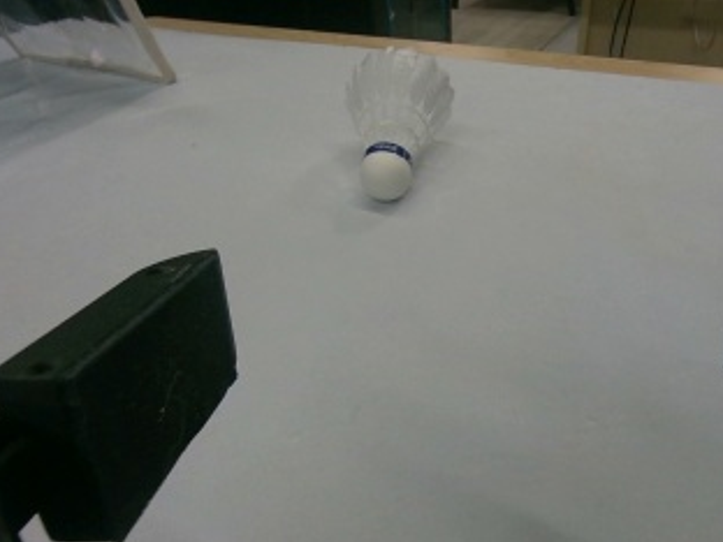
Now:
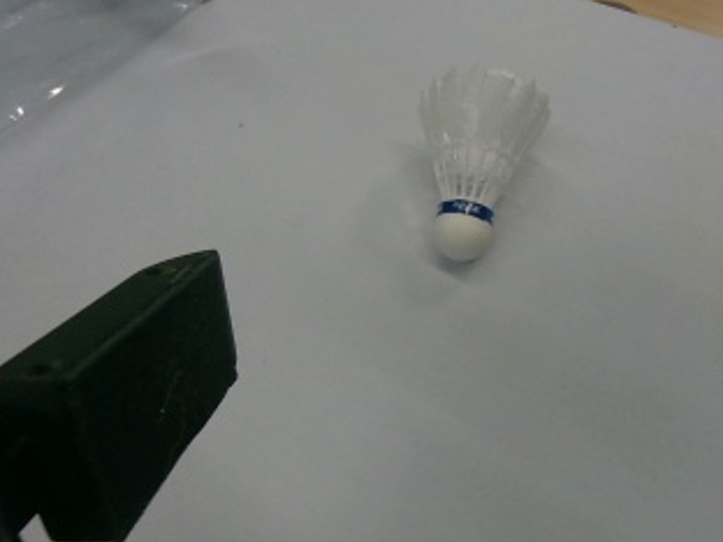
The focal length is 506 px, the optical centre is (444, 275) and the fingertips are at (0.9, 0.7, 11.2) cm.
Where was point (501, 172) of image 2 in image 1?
[415, 126]
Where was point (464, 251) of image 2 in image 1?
[389, 186]
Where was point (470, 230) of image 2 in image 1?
[392, 166]
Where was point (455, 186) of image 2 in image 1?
[377, 135]
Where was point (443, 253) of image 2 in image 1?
[371, 193]
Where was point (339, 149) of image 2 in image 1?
[279, 151]
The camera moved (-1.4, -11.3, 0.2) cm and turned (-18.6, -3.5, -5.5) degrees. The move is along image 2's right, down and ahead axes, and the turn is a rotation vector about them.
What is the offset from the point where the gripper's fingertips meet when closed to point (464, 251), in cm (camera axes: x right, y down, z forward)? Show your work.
Match in image 1: (389, 186)
Lens distortion: small
Corrected for the turn = (389, 186) rotated by (18.6, 3.5, 5.5) degrees = (434, -4)
Parallax in y = -4 − 251 = -255 px
Pixels from centre = -4 − 275 = -279 px
Depth = (focal length × move down − pixels from centre × move ahead) / parallax = (506 × (-11.3) − (-279) × 0.2) / (-255) = (-5717.8 − (-55.8)) / (-255) = -5662 / (-255) = 22.2 cm
Right of the camera = (x − centre x) × depth / focal length = (464 − 444) × 22.2 / 506 = 0.9 cm
Down from the camera = (y − centre y) × depth / focal length = (251 − 275) × 22.2 / 506 = -1.1 cm
Offset = (right, down, depth) − fingertips = (0.9, -1.1, 22.2) − (0.9, 0.7, 11.2) = (0.0, -1.8, 11.0) cm
Would the fingertips close on that exact spot? no
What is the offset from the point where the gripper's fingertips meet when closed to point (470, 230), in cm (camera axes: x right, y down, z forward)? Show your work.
Match in image 1: (392, 166)
Lens distortion: small
Corrected for the turn = (392, 166) rotated by (18.6, 3.5, 5.5) degrees = (439, -29)
Parallax in y = -29 − 230 = -259 px
Pixels from centre = -29 − 275 = -304 px
Depth = (focal length × move down − pixels from centre × move ahead) / parallax = (506 × (-11.3) − (-304) × 0.2) / (-259) = (-5717.8 − (-60.8)) / (-259) = -5657 / (-259) = 21.8 cm
Right of the camera = (x − centre x) × depth / focal length = (470 − 444) × 21.8 / 506 = 1.1 cm
Down from the camera = (y − centre y) × depth / focal length = (230 − 275) × 21.8 / 506 = -1.9 cm
Offset = (right, down, depth) − fingertips = (1.1, -1.9, 21.8) − (0.9, 0.7, 11.2) = (0.2, -2.6, 10.6) cm
Would the fingertips close on that exact spot? no
